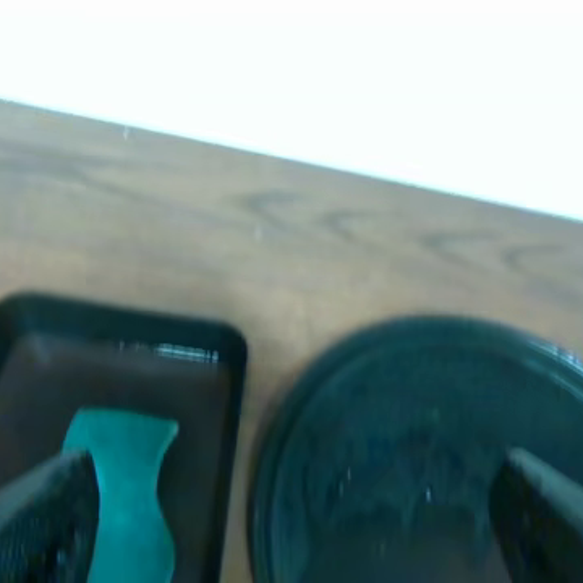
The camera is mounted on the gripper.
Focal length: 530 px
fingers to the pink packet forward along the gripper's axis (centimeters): pink packet not visible
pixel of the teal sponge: x=125, y=485
